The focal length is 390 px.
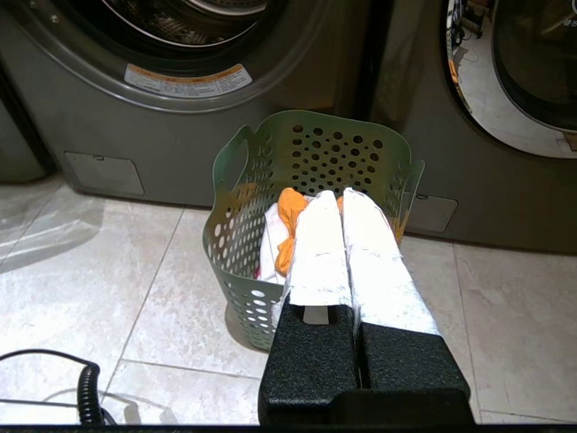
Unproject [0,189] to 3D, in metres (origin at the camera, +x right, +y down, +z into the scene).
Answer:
(-0.717, -0.066, 0.989)

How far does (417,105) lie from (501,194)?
282 millimetres

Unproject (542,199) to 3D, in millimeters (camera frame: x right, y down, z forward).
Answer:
(528, -35, 780)

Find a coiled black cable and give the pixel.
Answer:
[86,385]

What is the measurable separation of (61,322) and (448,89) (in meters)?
0.83

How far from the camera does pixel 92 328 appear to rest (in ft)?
2.50

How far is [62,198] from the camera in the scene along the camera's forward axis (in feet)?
3.21

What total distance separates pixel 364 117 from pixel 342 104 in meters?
0.05

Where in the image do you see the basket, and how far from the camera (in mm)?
(330,144), 763 mm

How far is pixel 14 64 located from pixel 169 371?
0.63 metres

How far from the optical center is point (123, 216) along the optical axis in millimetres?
948

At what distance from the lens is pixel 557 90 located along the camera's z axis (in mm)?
616

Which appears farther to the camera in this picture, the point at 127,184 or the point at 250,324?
the point at 127,184

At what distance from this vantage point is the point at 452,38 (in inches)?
22.24

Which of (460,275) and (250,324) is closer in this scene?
(250,324)

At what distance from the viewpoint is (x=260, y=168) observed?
73.3 centimetres

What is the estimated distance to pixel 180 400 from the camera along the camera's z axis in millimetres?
680

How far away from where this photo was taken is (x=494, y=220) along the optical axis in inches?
33.20
